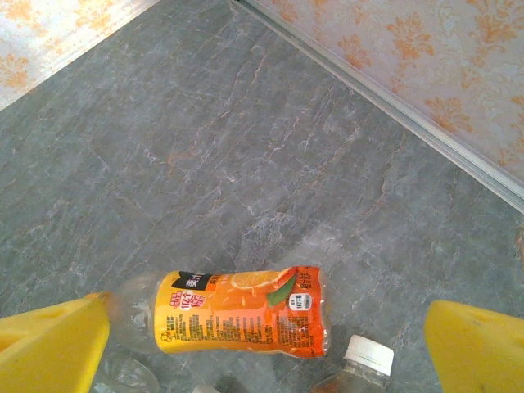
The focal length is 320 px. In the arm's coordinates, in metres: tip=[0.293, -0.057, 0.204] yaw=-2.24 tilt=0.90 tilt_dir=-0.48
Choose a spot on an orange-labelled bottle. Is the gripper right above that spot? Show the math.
Orange-labelled bottle: at (237, 314)
Where the gripper would land: (311, 327)
Gap right in the image ~ -0.052 m
Gap up in the image ~ 0.009 m
Image right, in the arm's axes = (cos(yaw), sin(yaw)) = (cos(-2.24), sin(-2.24)) = (-0.620, -0.784)
Image up, in the arm's axes = (-sin(yaw), cos(yaw)) = (0.784, -0.620)
Move = gap right * image right + gap up * image up = -0.052 * (-0.620, -0.784) + 0.009 * (0.784, -0.620) = (0.039, 0.035) m
Goal = tip + move = (0.293, -0.057) + (0.039, 0.035) = (0.332, -0.022) m
Length of the move = sqrt(0.039**2 + 0.035**2) = 0.052 m
Lined up (within 0.02 m)? 0.052 >= 0.02, so no
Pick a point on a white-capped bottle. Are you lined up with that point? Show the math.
White-capped bottle: at (366, 356)
Where the gripper would land: (311, 327)
Gap right in the image ~ 0.033 m
Gap up in the image ~ -0.017 m
Image right, in the arm's axes = (cos(yaw), sin(yaw)) = (cos(-2.24), sin(-2.24)) = (-0.620, -0.784)
Image up, in the arm's axes = (-sin(yaw), cos(yaw)) = (0.784, -0.620)
Move = gap right * image right + gap up * image up = 0.033 * (-0.620, -0.784) + (-0.017) * (0.784, -0.620) = (-0.034, -0.015) m
Goal = tip + move = (0.293, -0.057) + (-0.034, -0.015) = (0.259, -0.072) m
Length of the move = sqrt((-0.034)**2 + (-0.015)**2) = 0.037 m
Lined up (within 0.02 m)? 0.037 >= 0.02, so no
